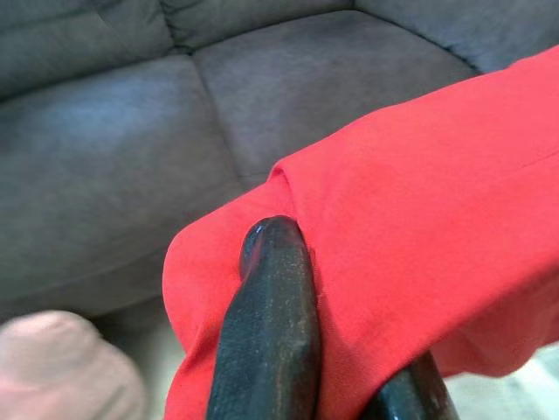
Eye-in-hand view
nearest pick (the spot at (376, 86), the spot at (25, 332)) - the spot at (25, 332)
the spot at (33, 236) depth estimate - 0.51 m
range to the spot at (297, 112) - 0.60 m
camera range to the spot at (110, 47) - 0.81 m
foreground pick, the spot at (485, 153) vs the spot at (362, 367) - the spot at (362, 367)
